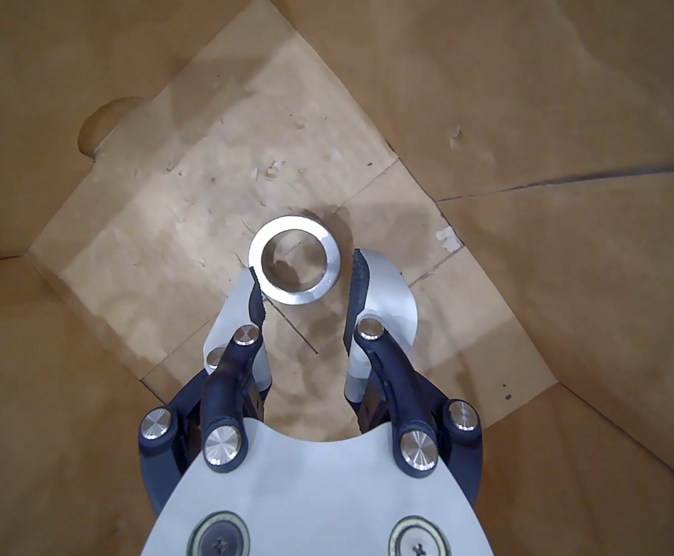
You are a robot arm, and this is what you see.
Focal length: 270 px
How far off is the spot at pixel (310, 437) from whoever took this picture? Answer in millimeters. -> 496mm
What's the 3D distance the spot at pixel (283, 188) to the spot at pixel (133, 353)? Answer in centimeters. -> 38.4cm
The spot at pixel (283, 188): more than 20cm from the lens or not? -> yep
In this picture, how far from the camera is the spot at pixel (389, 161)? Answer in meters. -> 0.395m
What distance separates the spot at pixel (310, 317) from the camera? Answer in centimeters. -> 45.0cm
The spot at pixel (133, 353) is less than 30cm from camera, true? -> nope
